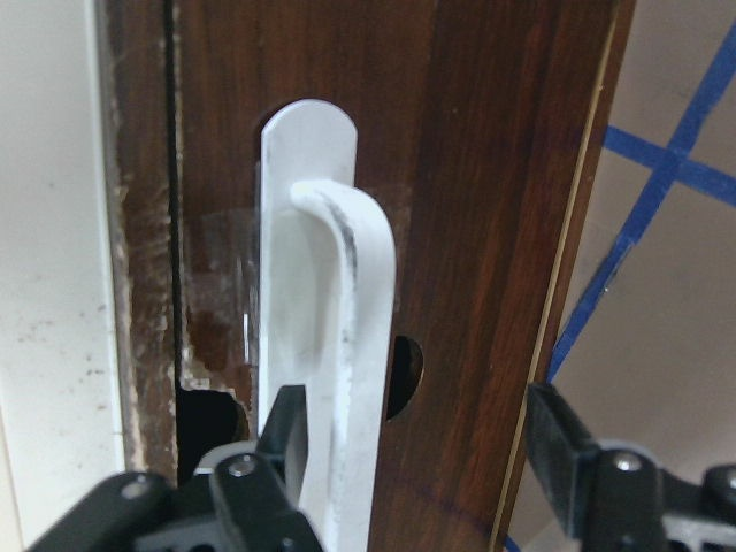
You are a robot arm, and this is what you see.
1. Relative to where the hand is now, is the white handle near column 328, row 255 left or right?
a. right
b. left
b
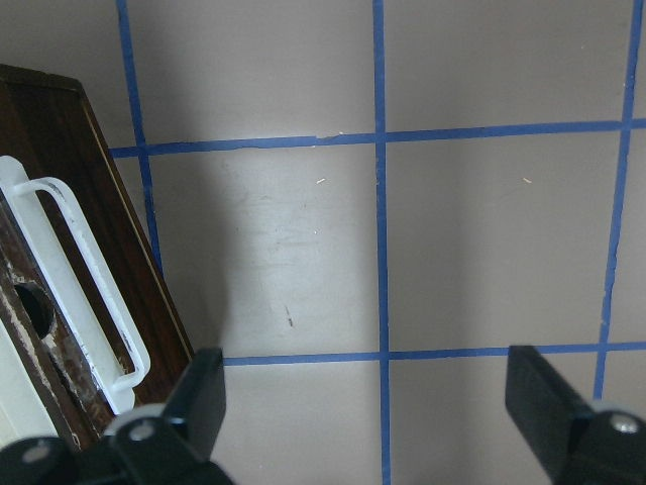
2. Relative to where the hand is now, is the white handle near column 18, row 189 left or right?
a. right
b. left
b
